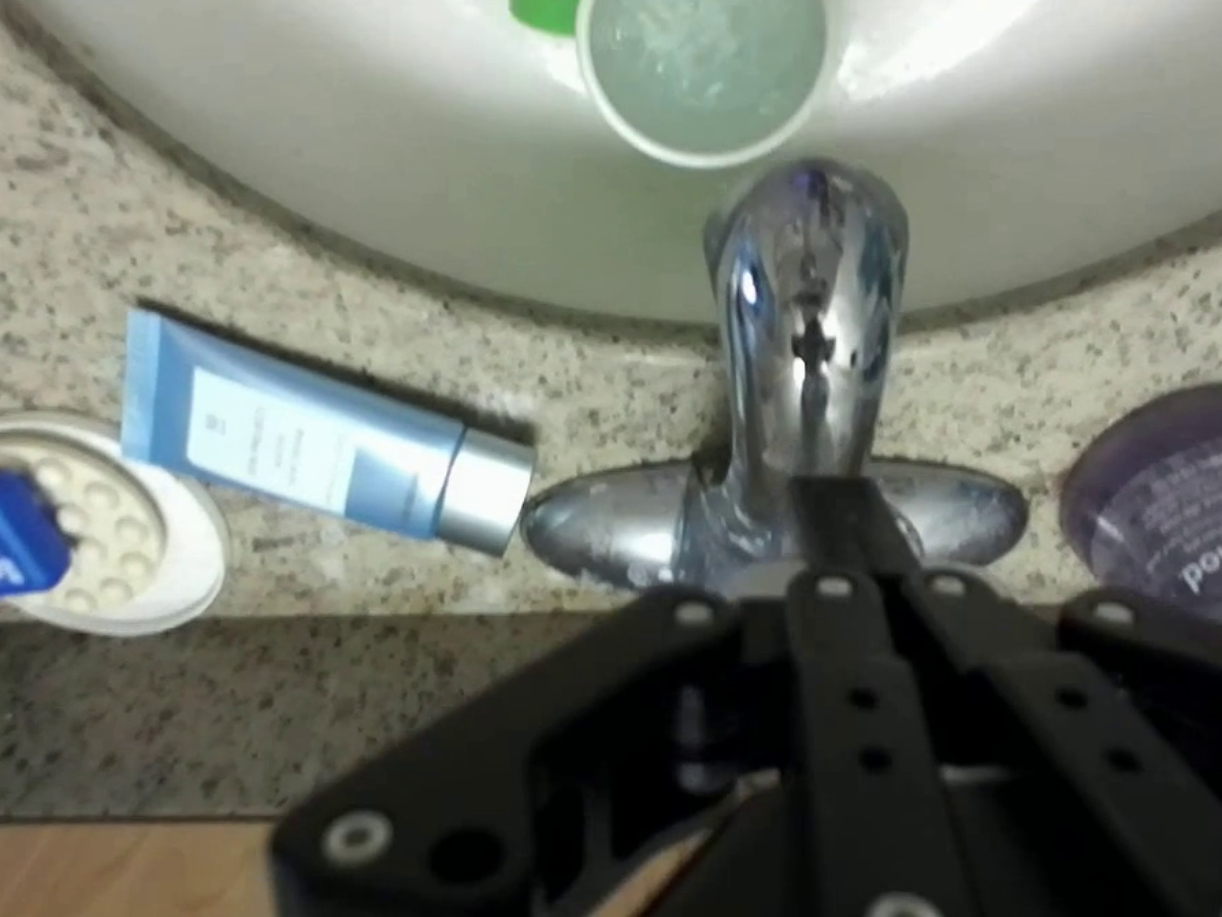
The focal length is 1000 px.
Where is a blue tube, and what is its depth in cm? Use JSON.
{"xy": [311, 434], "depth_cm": 28.6}
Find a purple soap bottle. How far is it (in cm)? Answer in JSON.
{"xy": [1214, 515], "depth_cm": 26.8}
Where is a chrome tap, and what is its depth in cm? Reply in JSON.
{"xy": [810, 323], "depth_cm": 20.1}
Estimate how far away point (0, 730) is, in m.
0.320
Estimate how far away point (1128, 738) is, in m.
0.092
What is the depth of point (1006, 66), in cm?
35.8
